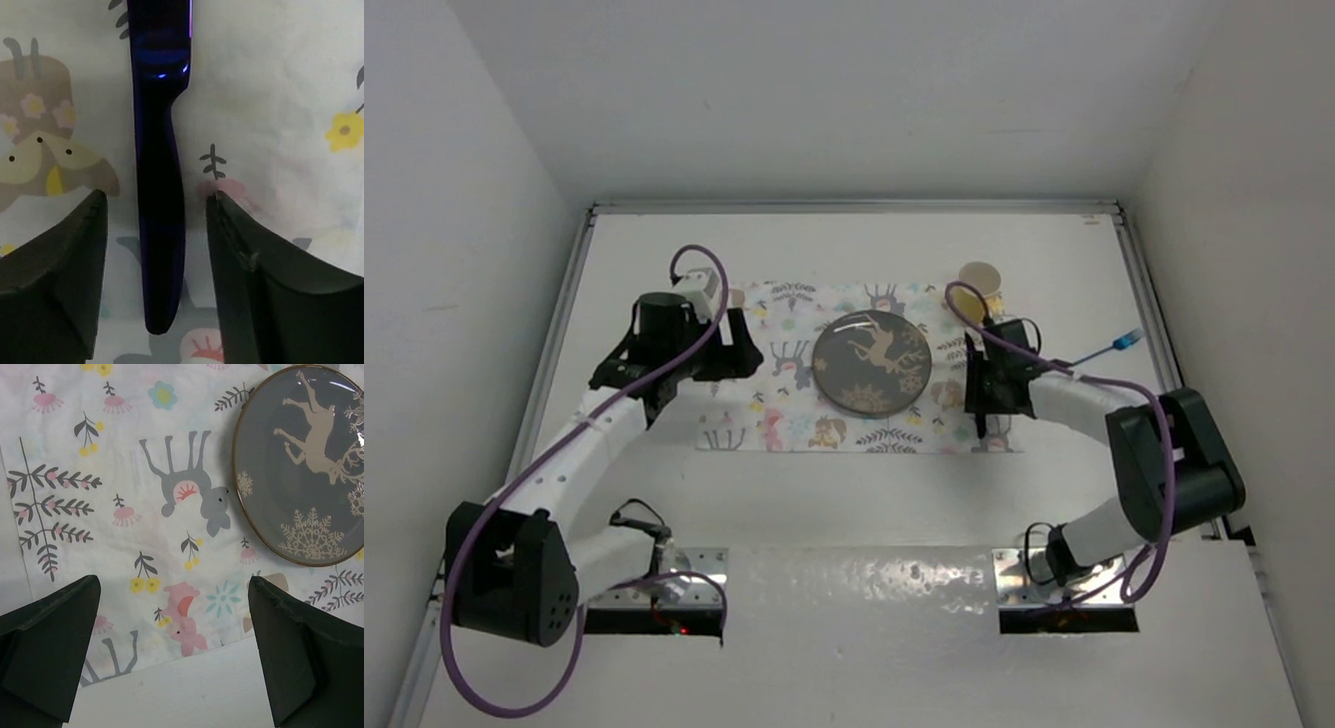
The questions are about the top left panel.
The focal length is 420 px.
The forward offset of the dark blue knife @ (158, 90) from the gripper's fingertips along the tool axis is 18 millimeters.
